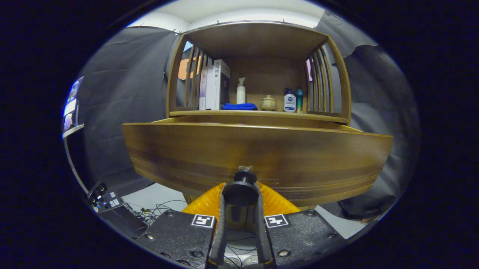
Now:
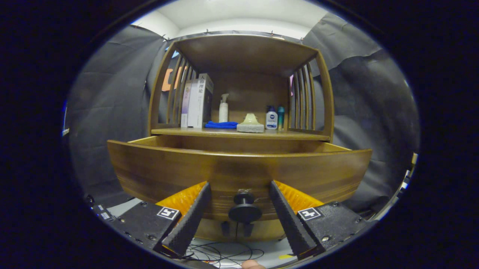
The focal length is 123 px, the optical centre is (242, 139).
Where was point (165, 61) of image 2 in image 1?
[178, 51]
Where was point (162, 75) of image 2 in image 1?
[176, 64]
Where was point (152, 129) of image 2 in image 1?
[170, 112]
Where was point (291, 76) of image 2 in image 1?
[307, 60]
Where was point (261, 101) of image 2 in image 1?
[278, 85]
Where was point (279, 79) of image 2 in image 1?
[295, 62]
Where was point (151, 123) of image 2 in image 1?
[169, 106]
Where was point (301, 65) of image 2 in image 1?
[314, 49]
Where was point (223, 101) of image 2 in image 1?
[241, 84]
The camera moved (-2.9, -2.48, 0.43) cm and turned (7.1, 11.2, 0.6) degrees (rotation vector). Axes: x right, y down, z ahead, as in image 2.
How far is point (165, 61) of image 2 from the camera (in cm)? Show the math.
Same point in image 1: (178, 51)
Lens distortion: too large to triangulate
Depth by eye: about 27.1 cm
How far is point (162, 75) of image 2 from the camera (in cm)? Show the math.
Same point in image 1: (176, 64)
Lens distortion: too large to triangulate
Depth by eye: about 28.2 cm
